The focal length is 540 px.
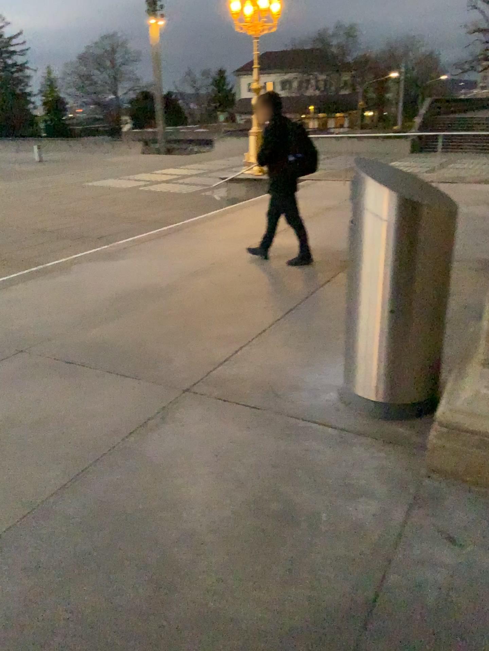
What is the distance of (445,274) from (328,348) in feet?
4.20

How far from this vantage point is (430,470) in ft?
7.73

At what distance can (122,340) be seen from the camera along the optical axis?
3.90 metres

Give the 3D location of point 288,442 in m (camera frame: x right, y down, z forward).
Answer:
(0.22, 0.61, 2.64)

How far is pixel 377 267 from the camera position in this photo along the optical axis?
2551 mm

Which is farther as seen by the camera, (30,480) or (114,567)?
(30,480)

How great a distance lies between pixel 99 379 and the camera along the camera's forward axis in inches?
132

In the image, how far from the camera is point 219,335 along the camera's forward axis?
3.92 metres

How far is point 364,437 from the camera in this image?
2652 mm

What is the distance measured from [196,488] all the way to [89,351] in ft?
5.70

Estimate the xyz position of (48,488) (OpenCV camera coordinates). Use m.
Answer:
(-0.86, 0.75, 2.38)

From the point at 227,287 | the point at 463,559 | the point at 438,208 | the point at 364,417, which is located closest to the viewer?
the point at 463,559

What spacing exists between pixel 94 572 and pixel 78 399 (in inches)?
52.5

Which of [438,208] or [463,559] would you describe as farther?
[438,208]

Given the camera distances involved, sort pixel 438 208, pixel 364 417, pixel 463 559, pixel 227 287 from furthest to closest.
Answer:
pixel 227 287 → pixel 364 417 → pixel 438 208 → pixel 463 559

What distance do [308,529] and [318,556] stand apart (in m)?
0.14

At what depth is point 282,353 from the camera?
3.60m

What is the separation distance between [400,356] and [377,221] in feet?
2.23

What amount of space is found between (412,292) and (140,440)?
1.51 meters

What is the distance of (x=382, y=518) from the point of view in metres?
2.13

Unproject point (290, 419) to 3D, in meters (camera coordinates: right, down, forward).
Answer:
(0.25, 0.53, 2.84)

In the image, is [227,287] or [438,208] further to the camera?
[227,287]

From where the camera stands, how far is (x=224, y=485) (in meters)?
2.35
